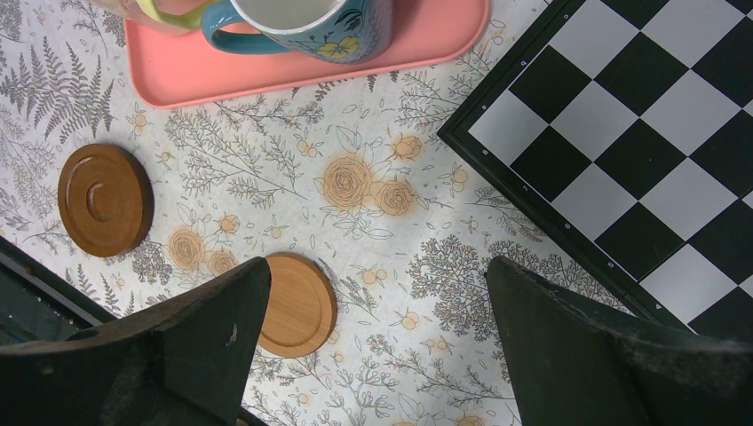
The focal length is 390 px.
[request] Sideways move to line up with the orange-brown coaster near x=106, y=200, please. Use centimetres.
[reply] left: 26.6
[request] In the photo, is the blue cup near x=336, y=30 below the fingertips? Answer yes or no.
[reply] No.
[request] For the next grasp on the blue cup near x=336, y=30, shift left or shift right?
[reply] left
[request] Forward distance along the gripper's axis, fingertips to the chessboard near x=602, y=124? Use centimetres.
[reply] 11.2
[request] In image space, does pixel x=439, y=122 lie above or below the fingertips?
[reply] Above.
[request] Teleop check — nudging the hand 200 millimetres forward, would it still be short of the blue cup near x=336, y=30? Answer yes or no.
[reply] No.
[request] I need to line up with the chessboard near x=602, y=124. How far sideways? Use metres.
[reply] right: 0.137
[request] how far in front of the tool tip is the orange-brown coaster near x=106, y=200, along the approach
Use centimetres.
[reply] 16.8
